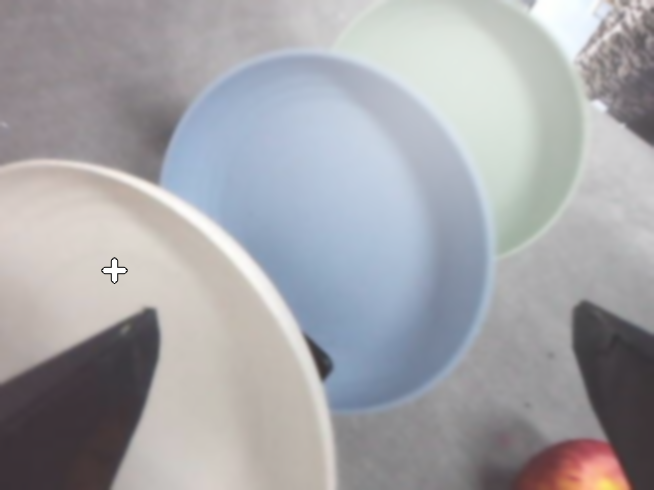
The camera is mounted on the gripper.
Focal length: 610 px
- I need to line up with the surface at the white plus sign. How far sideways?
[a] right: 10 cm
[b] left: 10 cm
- b
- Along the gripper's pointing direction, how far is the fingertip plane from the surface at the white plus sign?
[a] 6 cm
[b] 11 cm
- b
